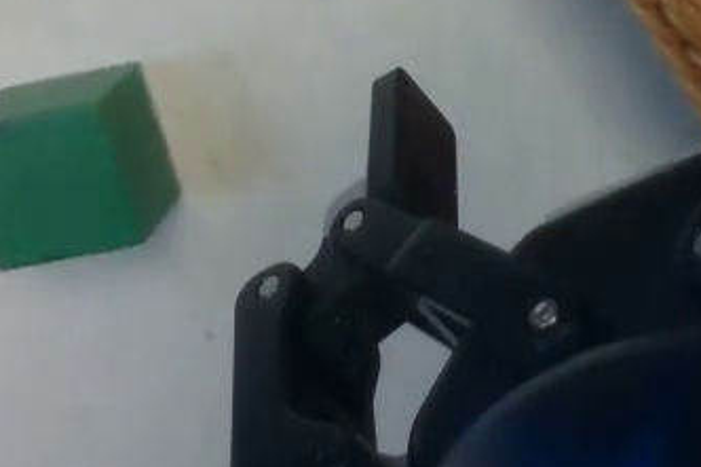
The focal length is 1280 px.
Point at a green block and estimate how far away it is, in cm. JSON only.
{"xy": [64, 165], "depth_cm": 39.8}
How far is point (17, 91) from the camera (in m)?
0.431
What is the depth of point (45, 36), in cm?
43.5
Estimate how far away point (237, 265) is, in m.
0.461
